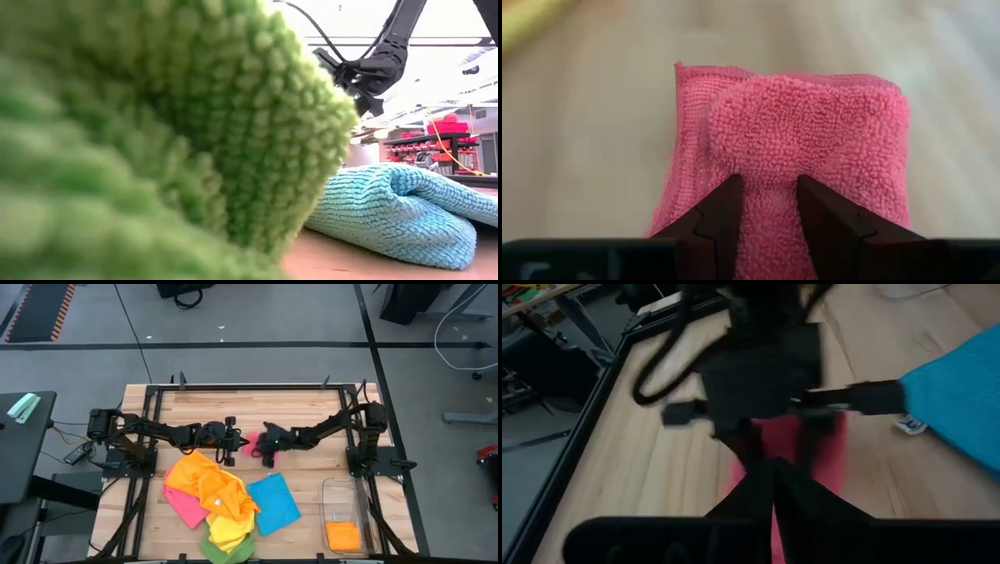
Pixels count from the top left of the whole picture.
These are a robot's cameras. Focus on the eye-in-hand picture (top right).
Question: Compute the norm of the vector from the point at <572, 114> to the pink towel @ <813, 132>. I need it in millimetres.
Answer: 108 mm.

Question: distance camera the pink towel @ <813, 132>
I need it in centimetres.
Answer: 10.9 cm.

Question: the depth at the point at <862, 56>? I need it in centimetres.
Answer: 14.4 cm.

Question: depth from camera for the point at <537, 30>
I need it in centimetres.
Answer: 13.2 cm.

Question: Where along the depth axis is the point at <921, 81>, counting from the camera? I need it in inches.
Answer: 5.5 in.

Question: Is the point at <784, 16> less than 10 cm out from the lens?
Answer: No.

